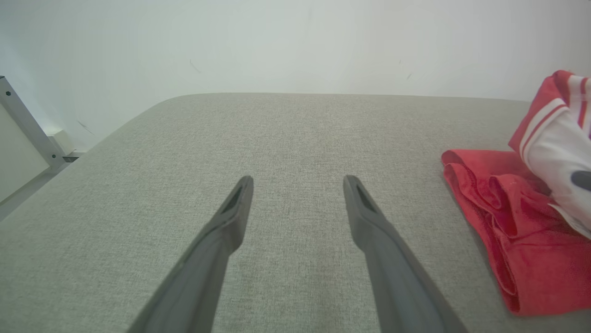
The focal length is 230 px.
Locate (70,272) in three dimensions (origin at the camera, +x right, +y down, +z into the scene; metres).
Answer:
(-0.185, 0.078, 0.174)

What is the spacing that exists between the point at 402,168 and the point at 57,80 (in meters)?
1.01

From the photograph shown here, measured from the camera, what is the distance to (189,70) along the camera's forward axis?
0.63 metres

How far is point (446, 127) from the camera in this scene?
0.31m

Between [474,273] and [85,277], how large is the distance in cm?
30.6

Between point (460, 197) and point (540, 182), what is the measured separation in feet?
0.22

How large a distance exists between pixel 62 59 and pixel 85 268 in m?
0.81

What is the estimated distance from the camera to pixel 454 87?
1.978 feet

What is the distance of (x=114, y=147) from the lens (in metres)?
0.32

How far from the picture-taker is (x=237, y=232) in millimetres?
85

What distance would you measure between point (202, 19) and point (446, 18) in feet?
1.96

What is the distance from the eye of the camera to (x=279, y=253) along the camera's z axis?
184 mm

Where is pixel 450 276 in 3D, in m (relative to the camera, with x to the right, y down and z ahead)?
(0.117, 0.076, 0.166)

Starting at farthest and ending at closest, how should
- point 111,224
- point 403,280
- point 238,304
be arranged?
1. point 111,224
2. point 238,304
3. point 403,280

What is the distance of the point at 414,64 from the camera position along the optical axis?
0.58 meters

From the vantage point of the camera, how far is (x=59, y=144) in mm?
743

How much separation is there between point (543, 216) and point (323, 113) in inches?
10.96

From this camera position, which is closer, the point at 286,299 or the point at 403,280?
the point at 403,280

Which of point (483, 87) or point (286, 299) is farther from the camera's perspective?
point (483, 87)

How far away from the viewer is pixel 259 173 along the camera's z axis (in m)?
0.25

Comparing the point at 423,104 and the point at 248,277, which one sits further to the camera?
the point at 423,104

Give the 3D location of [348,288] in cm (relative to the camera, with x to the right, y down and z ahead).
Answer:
(3.9, 8.2, 16.5)

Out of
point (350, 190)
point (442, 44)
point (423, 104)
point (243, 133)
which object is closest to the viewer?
point (350, 190)
